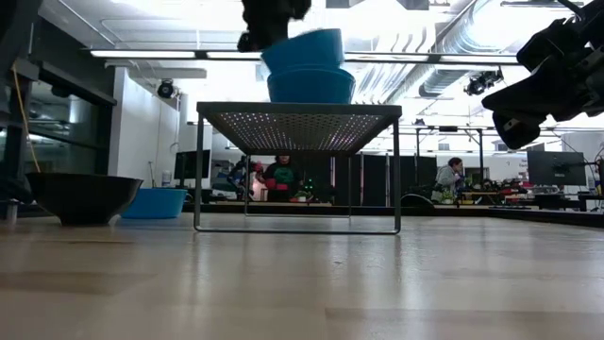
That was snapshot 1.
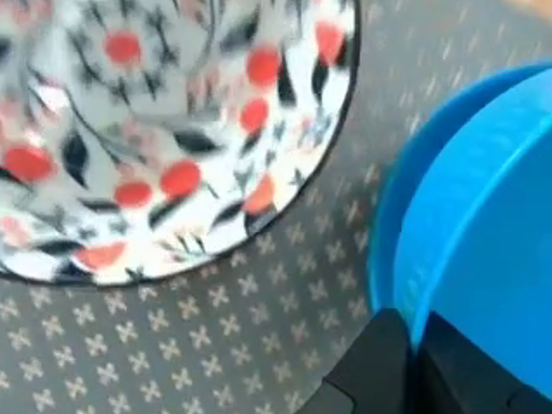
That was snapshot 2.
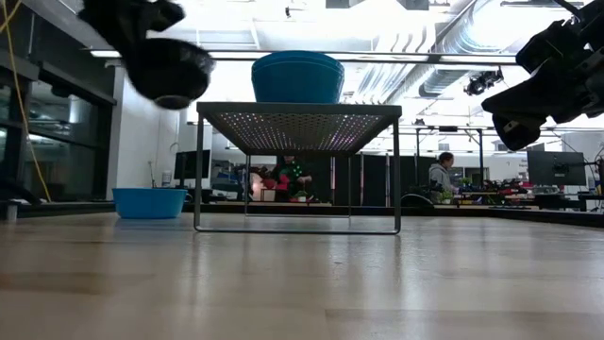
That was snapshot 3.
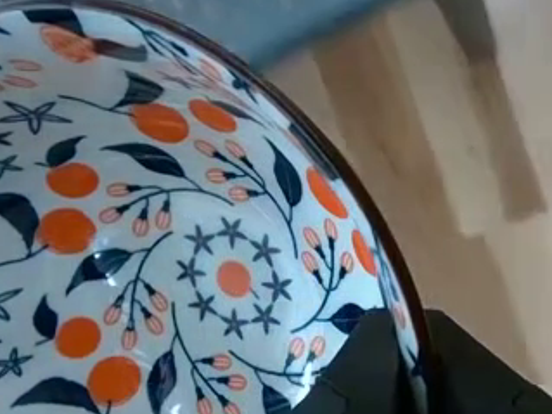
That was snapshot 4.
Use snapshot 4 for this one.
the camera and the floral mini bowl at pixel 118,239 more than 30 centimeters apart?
no
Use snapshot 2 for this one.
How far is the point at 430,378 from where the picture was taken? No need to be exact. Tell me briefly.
Estimated at 8 centimeters.
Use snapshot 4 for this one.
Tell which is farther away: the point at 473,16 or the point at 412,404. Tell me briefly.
It would be the point at 473,16.
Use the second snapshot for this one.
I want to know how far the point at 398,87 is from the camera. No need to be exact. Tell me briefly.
24 centimeters from the camera.
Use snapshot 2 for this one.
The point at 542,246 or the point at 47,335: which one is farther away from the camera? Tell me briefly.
The point at 47,335.
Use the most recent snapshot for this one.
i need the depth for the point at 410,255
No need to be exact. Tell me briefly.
Somewhere near 30 centimeters.
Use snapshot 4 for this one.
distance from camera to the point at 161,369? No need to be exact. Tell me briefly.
About 16 centimeters from the camera.
